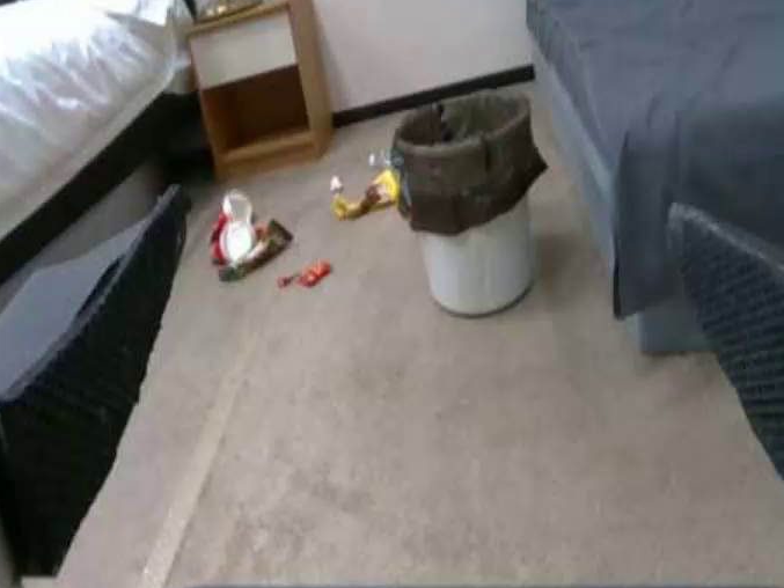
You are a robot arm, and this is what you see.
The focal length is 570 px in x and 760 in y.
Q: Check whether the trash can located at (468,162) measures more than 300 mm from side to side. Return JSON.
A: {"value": false}
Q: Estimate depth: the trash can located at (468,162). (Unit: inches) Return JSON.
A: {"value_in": 36.6}
